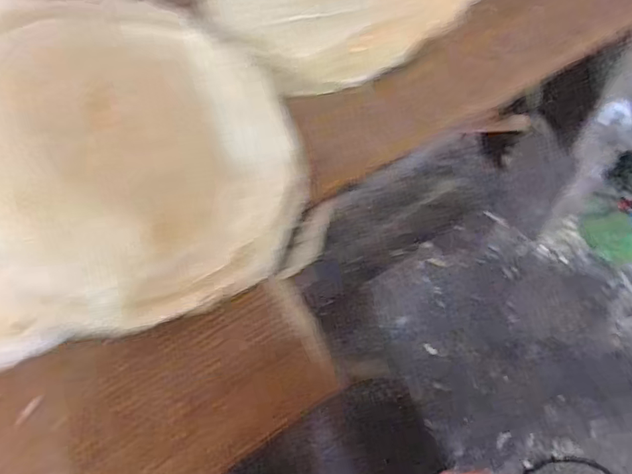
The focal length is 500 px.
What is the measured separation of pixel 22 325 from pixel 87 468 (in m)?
0.158

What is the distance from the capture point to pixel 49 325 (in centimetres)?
53.4

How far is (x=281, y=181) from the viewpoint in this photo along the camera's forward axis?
0.585 metres

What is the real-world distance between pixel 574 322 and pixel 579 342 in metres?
0.056

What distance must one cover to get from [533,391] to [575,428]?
12.7cm

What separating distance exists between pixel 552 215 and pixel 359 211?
38.06 inches

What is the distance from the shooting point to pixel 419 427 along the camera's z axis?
1.282m

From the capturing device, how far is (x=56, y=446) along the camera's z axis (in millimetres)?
512

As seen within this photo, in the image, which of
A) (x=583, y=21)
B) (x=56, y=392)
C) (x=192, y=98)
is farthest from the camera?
(x=583, y=21)

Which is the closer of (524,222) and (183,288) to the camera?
(183,288)

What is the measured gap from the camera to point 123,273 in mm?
551

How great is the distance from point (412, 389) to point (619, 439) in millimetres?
521

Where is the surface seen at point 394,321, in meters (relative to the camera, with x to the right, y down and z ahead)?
(0.220, 0.232, 1.360)

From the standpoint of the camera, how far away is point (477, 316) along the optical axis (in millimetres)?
1383

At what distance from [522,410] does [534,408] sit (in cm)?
3.1

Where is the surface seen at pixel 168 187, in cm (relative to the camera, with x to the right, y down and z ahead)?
(-16.3, -5.5, 57.5)

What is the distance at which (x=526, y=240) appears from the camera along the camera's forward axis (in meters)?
1.443

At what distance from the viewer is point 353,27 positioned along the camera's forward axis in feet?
2.274

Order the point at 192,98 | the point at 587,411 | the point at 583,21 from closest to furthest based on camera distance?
1. the point at 192,98
2. the point at 583,21
3. the point at 587,411

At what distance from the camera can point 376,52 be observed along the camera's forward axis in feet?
2.219

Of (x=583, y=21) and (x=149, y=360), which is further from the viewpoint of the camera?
(x=583, y=21)

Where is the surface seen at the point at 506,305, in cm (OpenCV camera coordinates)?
(54.4, 19.6, 139.2)
